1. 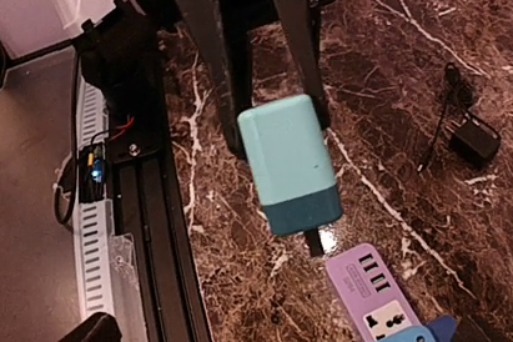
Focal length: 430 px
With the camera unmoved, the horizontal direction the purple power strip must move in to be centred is left.
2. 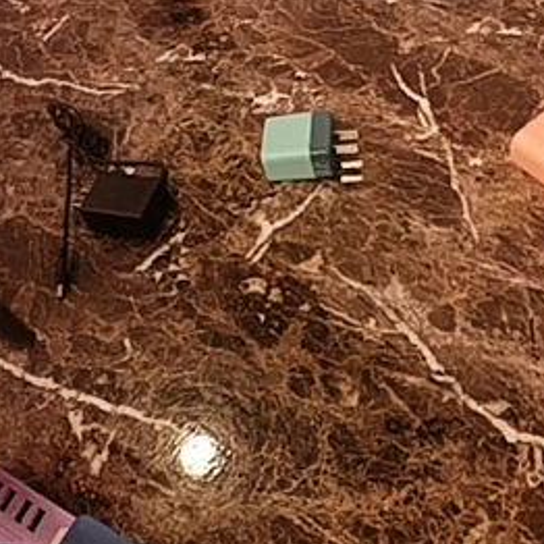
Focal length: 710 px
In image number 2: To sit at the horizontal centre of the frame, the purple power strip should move right.
